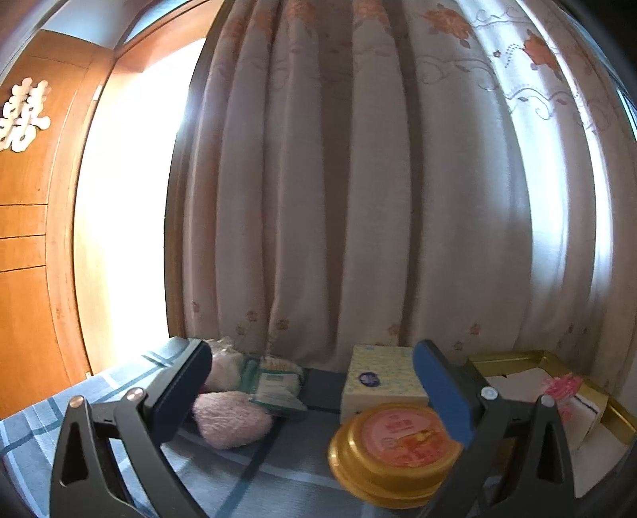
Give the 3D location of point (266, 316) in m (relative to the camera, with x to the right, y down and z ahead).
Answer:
(-0.071, 0.071, 0.380)

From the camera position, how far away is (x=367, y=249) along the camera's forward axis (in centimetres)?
31.4

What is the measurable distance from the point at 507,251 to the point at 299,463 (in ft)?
1.199

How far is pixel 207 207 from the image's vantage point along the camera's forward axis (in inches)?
13.22

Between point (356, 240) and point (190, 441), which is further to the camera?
point (356, 240)

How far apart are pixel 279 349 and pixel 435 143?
38.7 centimetres

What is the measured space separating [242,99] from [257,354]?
0.415 metres

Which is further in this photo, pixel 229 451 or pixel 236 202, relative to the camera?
pixel 236 202

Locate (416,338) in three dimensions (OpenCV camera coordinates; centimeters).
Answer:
(15.6, 9.8, 33.0)

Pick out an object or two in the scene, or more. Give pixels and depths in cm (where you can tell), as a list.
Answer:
- wooden wardrobe [28,239]
- tissue box [382,379]: 24.3 cm
- blue plaid cloth [120,383]: 23.4 cm
- pink fluffy puff [231,422]: 18.8 cm
- flowered curtain [358,179]: 30.0 cm
- round gold tin [394,450]: 13.9 cm

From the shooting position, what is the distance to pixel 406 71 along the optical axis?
0.264m

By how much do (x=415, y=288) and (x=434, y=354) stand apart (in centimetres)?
25.2

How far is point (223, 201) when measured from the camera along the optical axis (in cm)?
32.8

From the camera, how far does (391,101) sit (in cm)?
26.3

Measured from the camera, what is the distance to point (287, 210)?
30.3 cm

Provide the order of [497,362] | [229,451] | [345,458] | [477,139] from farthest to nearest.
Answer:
[497,362] > [477,139] > [229,451] > [345,458]

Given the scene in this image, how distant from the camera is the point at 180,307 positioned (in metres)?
0.458

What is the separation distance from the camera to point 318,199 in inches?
12.37
